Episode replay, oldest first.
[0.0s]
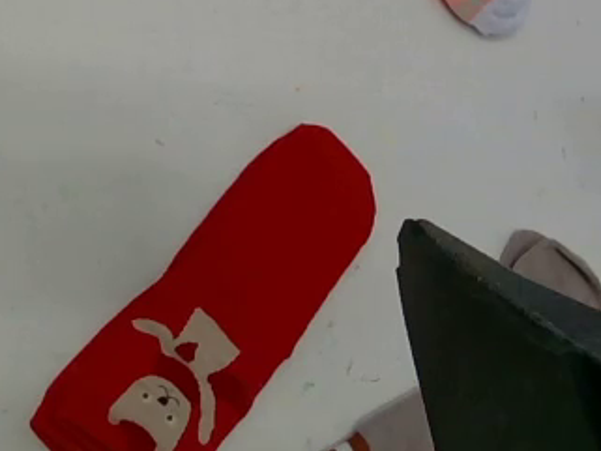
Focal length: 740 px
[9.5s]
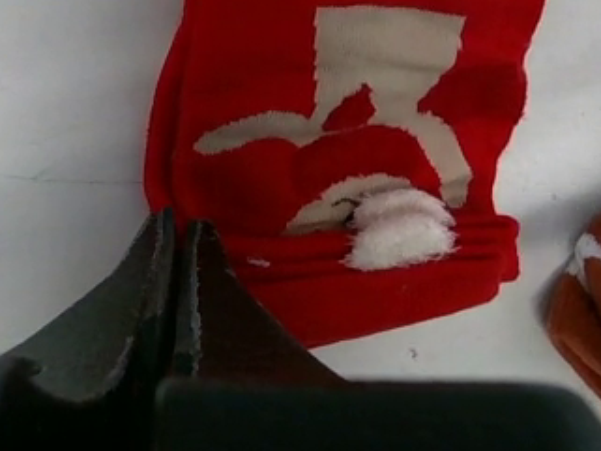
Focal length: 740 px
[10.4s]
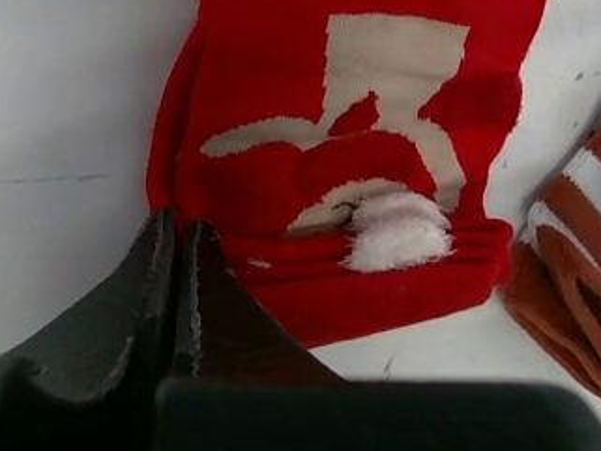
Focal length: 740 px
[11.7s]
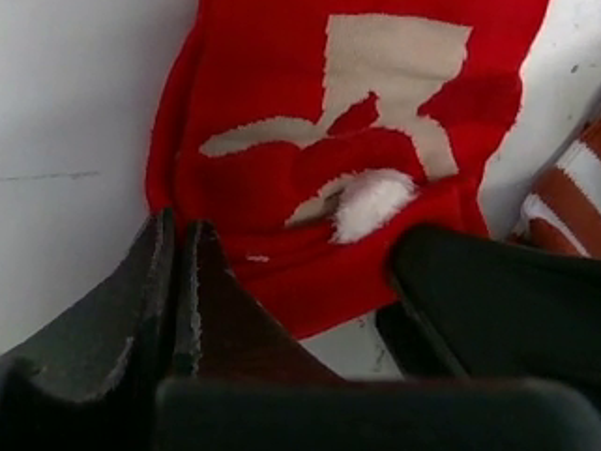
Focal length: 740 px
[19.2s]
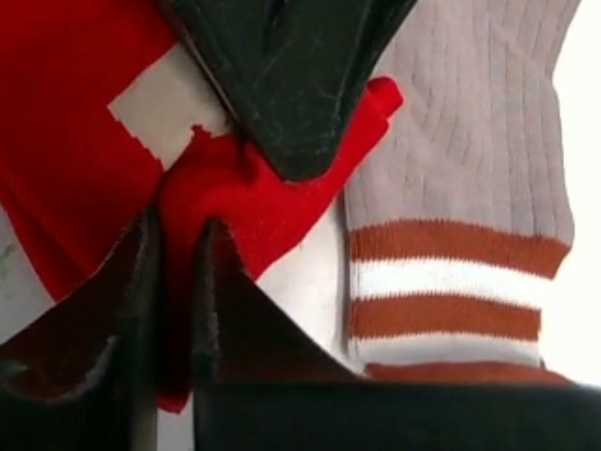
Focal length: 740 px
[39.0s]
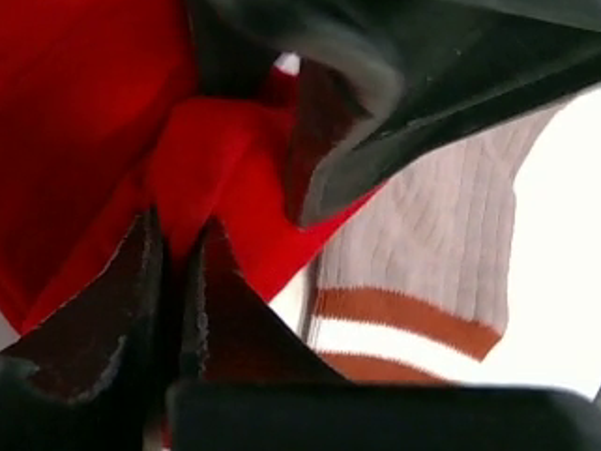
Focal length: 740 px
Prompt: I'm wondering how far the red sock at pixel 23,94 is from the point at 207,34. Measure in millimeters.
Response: 38

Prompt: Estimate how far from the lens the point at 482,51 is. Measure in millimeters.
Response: 114

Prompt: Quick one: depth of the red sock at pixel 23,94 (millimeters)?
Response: 135

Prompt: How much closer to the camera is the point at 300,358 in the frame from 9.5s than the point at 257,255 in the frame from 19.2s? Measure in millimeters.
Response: 73

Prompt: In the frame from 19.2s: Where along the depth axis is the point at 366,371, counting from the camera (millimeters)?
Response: 187

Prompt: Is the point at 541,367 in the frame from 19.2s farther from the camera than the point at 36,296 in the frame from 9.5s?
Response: Yes

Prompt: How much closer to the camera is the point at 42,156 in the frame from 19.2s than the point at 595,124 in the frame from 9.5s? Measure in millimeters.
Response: 67

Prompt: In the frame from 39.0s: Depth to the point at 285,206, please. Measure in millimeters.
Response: 148

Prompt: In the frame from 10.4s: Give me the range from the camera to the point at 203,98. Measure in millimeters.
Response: 141

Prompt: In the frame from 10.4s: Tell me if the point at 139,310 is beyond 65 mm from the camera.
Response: Yes

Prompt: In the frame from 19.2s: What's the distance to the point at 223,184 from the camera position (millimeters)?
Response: 146

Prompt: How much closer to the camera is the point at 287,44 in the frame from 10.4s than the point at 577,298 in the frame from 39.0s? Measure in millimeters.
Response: 161

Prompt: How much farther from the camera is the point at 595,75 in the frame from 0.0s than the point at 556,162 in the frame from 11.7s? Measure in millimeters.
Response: 429

